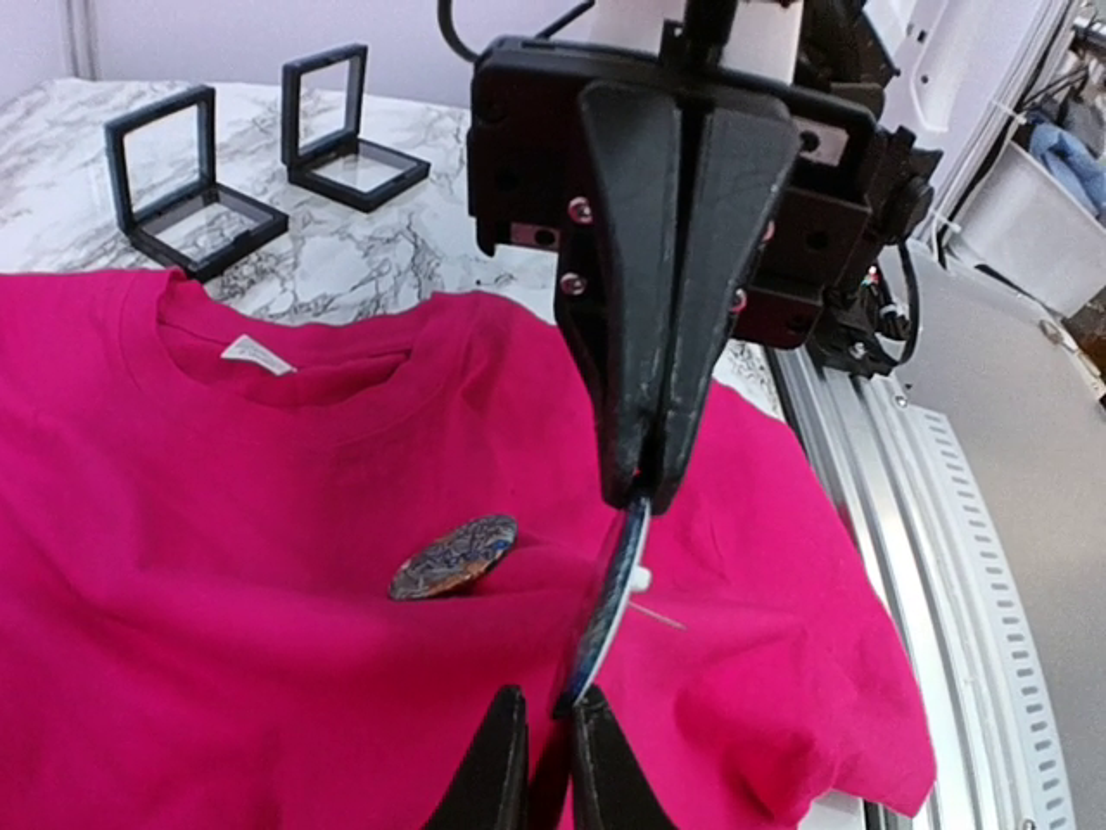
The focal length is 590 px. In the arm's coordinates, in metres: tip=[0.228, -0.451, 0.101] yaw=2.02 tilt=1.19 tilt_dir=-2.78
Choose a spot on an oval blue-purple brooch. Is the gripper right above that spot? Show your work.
Oval blue-purple brooch: at (462, 557)
Spot straight below the gripper: (550, 711)
Offset right in the picture ≈ -0.014 m
Offset up in the picture ≈ 0.053 m
Picture right, in the arm's axes = (cos(yaw), sin(yaw)) = (cos(2.02), sin(2.02)) = (-0.434, 0.901)
Picture up, in the arm's axes = (-sin(yaw), cos(yaw)) = (-0.901, -0.434)
Move = offset right · picture right + offset up · picture up = -0.014 · (-0.434, 0.901) + 0.053 · (-0.901, -0.434) = (-0.042, -0.036) m
Goal = tip + move = (0.228, -0.451) + (-0.042, -0.036) = (0.186, -0.487) m
Length of the move = √((-0.042)² + (-0.036)²) = 0.055 m
Lined up (within 0.02 m)? 0.055 ≥ 0.02, so no
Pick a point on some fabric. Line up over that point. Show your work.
Fabric: at (213, 666)
Spot straight below the gripper: (550, 711)
Offset right in the picture ≈ -0.082 m
Offset up in the picture ≈ 0.015 m
Picture right, in the arm's axes = (cos(yaw), sin(yaw)) = (cos(2.02), sin(2.02)) = (-0.434, 0.901)
Picture up, in the arm's axes = (-sin(yaw), cos(yaw)) = (-0.901, -0.434)
Move = offset right · picture right + offset up · picture up = -0.082 · (-0.434, 0.901) + 0.015 · (-0.901, -0.434) = (0.022, -0.080) m
Goal = tip + move = (0.228, -0.451) + (0.022, -0.080) = (0.250, -0.531) m
Length of the move = √(0.022² + (-0.080)²) = 0.083 m
Lined up before the move (within 0.02 m)? 0.083 ≥ 0.02, so no
